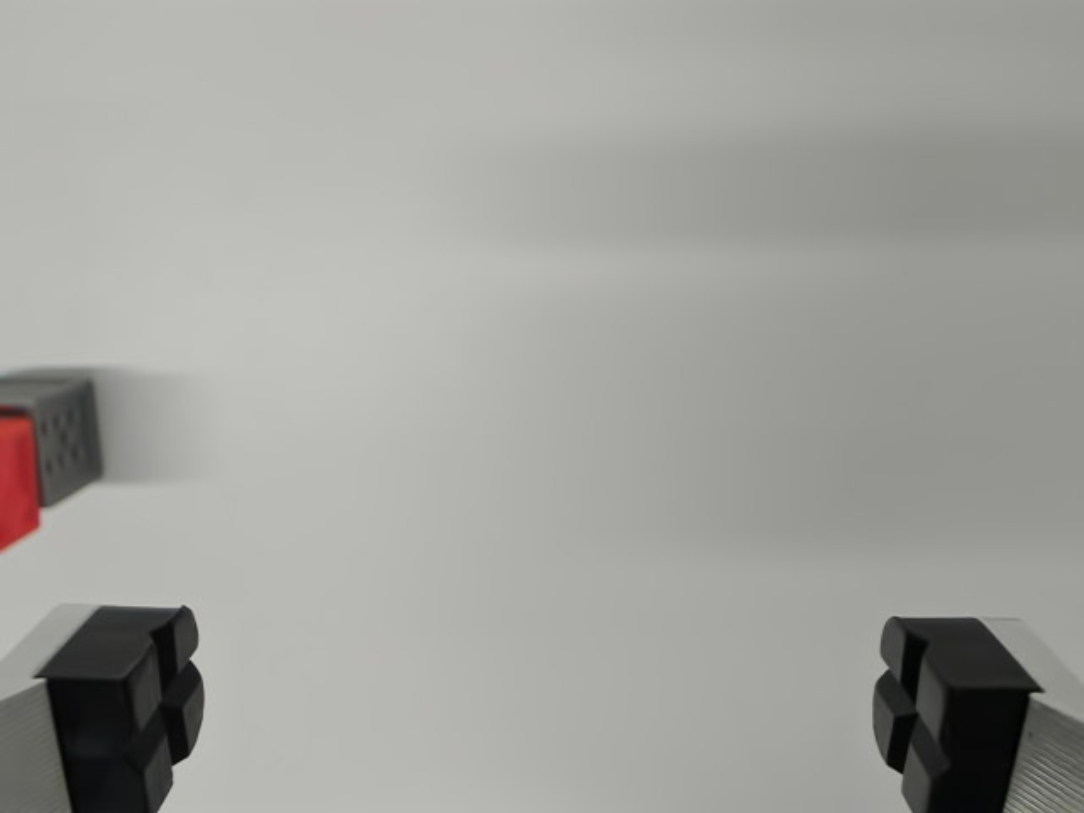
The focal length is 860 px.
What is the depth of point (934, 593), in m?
0.472
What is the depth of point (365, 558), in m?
0.472
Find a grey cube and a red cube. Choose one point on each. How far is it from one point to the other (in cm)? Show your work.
Grey cube: pixel (60, 437), depth ≈ 42.5 cm
Red cube: pixel (16, 481), depth ≈ 39.3 cm
Gap across the image ≈ 1.9 cm
Depth gap = 42.5 − 39.3 = 3.2 cm
Straight-line distance = √(gap across the image² + depth gap²) = √(1.9² + 3.2²) = 3.7 cm
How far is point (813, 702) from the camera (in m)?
0.487
